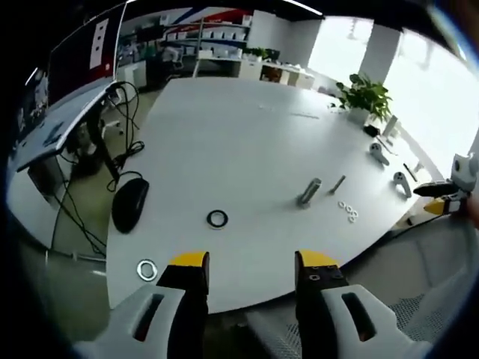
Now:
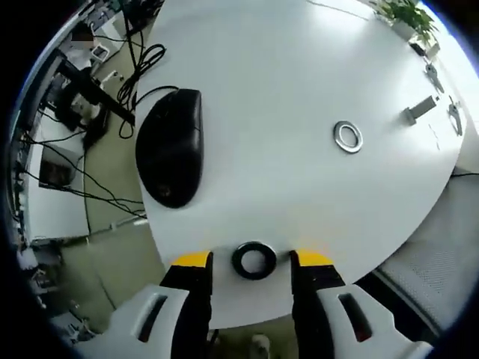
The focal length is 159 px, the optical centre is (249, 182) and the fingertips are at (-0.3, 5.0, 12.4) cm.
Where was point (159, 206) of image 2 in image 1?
[116, 231]
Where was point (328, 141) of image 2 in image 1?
[202, 220]
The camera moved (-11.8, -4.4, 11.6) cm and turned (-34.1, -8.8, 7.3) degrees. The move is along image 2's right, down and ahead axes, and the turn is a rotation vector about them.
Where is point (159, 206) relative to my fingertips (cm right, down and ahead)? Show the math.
Same point in image 1: (116, 231)
Lens distortion: too large to triangulate
Depth by eye: about 13.9 cm
Right of the camera: about -9.0 cm
Down from the camera: about 2.3 cm
Offset = (right, down, depth) - fingertips = (-9.0, 2.3, 13.9) - (-0.3, 5.0, 12.4) = (-8.7, -2.7, 1.5) cm
Would the fingertips close on that exact spot? no
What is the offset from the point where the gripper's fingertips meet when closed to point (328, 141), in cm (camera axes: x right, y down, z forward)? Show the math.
Same point in image 1: (202, 220)
Lens distortion: too large to triangulate
Depth by eye: about 14.3 cm
Right of the camera: about 7.9 cm
Down from the camera: about -4.1 cm
Offset = (right, down, depth) - fingertips = (7.9, -4.1, 14.3) - (-0.3, 5.0, 12.4) = (8.2, -9.1, 1.9) cm
Would the fingertips close on that exact spot? no
